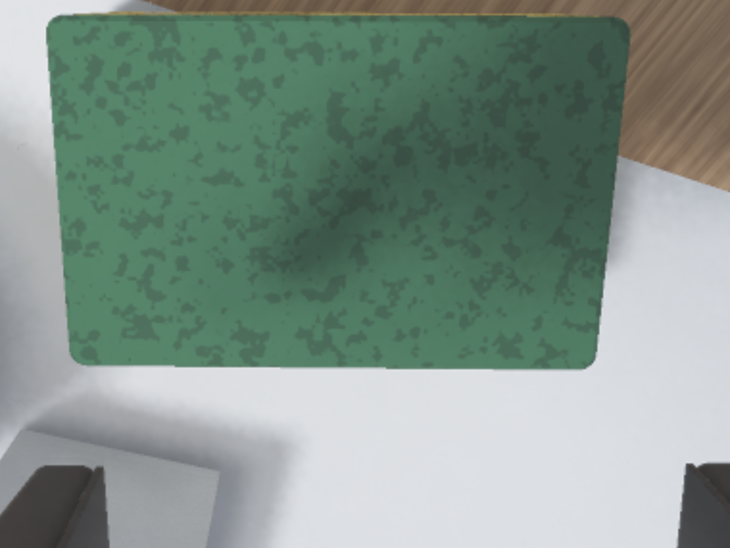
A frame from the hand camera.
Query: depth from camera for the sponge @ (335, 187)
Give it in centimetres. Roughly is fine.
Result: It's about 15 centimetres away.
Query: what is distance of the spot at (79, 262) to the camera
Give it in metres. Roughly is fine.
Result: 0.15 metres.
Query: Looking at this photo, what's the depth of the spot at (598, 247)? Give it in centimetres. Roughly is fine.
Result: Approximately 16 centimetres.
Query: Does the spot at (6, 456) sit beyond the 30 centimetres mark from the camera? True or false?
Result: false
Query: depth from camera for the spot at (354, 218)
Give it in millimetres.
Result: It's 151 millimetres away.
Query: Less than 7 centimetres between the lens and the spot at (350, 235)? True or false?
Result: false
